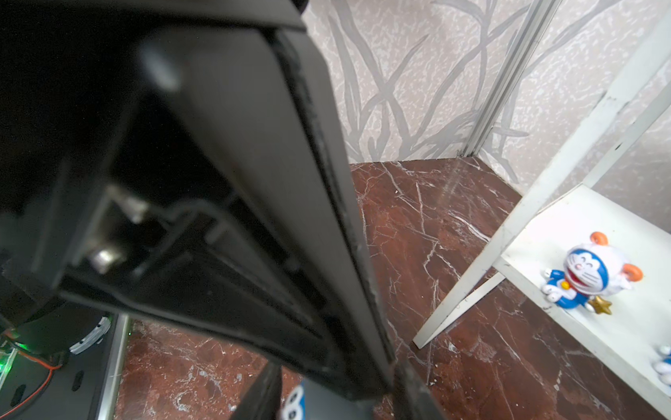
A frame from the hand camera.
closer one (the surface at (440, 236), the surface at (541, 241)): the surface at (541, 241)
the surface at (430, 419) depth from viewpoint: 64 mm
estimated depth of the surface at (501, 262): 205 mm
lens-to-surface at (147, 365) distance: 260 mm
